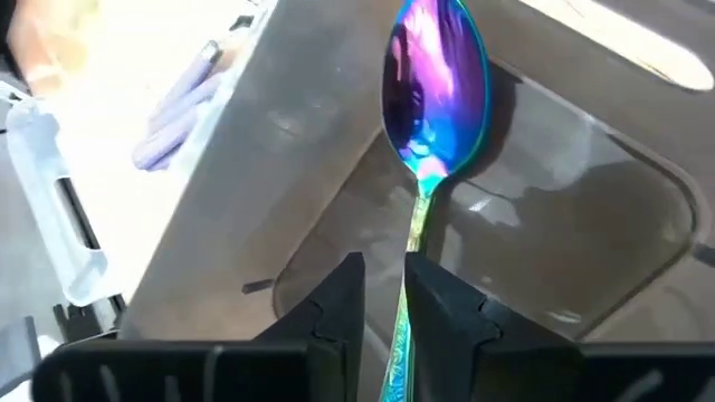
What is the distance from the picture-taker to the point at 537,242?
14.3 cm

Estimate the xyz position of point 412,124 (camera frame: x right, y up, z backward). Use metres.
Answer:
(0.022, 0.029, -0.135)

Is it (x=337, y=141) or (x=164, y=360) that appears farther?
(x=337, y=141)

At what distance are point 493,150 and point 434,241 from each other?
4.7 centimetres

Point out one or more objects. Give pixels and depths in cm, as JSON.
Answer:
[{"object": "iridescent spoon", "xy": [436, 83], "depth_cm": 12.5}, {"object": "dark bin", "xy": [626, 225], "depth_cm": 12.8}]

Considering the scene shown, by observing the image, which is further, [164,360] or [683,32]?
[683,32]

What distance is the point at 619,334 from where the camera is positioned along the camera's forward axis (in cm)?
13.0

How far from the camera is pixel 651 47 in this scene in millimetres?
125

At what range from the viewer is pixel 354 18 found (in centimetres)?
12.5

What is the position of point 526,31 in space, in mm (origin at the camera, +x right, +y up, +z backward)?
(69, 69, -145)

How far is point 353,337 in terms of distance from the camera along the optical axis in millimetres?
79

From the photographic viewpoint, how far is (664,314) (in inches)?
4.86

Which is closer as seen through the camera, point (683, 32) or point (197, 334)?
point (683, 32)

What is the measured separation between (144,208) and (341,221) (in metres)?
0.186

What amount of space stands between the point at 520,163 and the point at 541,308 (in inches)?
2.29

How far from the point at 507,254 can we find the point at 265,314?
0.139 meters

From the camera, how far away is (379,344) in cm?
17.8

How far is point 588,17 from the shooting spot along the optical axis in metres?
0.135
